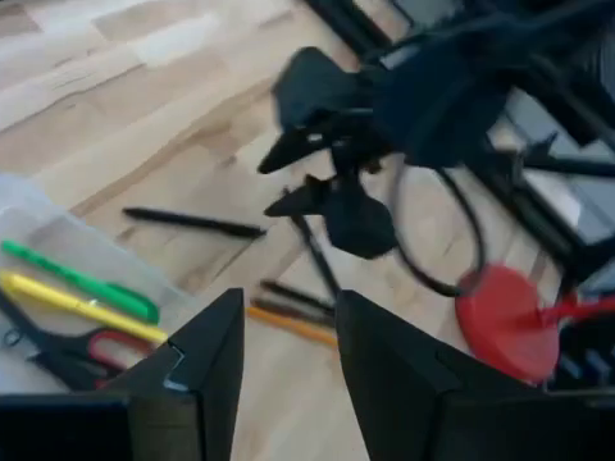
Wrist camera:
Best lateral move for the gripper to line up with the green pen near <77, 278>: left.
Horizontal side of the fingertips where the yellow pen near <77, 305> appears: left
